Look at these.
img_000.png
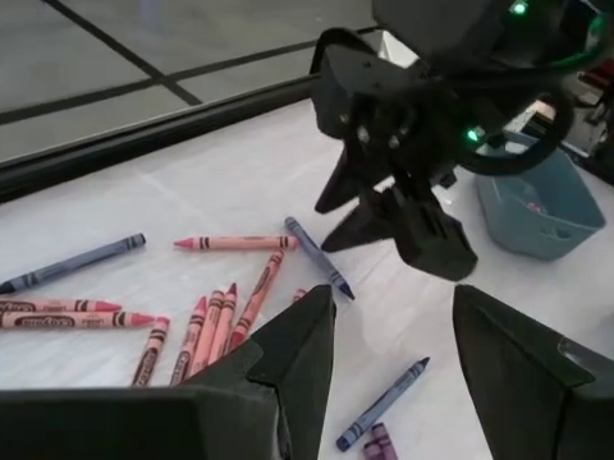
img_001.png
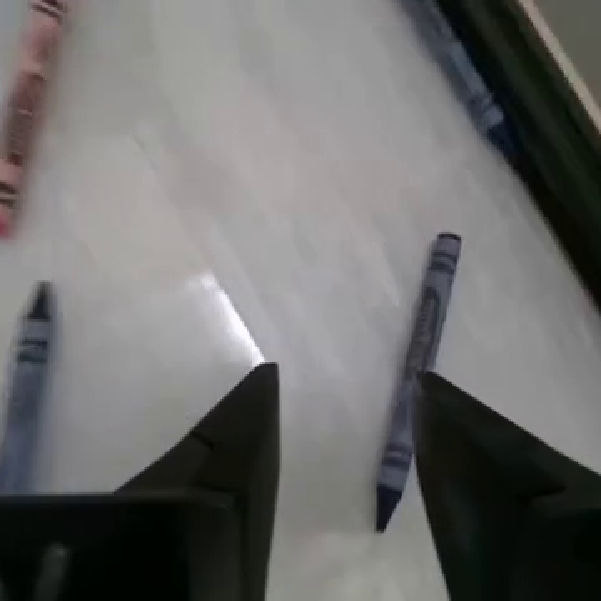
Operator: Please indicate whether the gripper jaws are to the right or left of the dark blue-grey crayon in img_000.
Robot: Right.
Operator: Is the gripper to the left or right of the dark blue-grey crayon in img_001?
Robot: Left.
